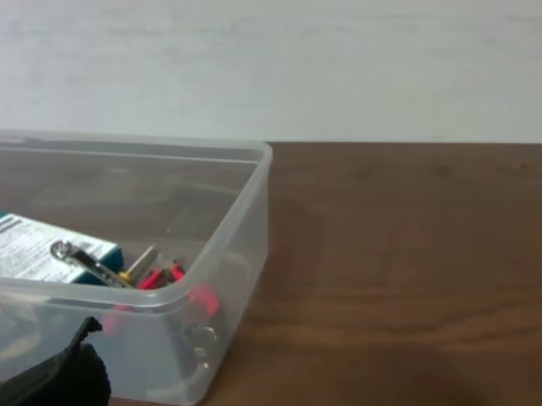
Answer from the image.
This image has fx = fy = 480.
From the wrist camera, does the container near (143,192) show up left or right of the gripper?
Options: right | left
left

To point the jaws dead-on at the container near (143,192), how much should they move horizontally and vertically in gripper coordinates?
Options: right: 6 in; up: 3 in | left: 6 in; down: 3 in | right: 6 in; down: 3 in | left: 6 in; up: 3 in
left: 6 in; down: 3 in

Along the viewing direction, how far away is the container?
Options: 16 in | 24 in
16 in

